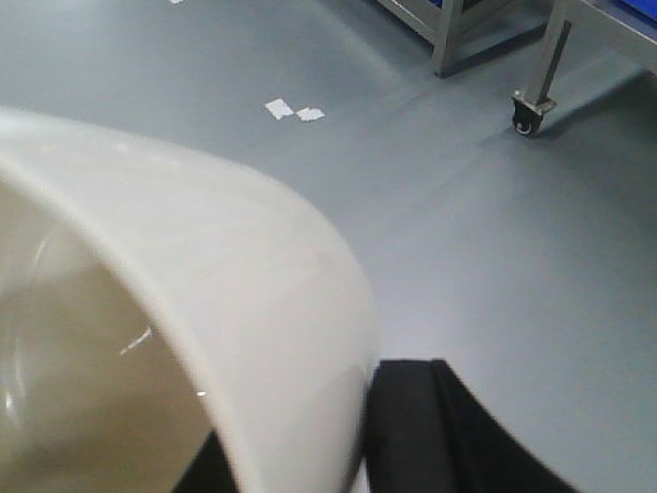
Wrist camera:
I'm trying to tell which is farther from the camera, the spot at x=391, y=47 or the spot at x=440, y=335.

The spot at x=391, y=47

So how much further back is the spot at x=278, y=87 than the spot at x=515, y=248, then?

1.0 feet

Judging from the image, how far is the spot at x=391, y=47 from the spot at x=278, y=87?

1.1 feet

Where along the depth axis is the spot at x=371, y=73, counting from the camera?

5.4 feet

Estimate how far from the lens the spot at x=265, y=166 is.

4.8 feet

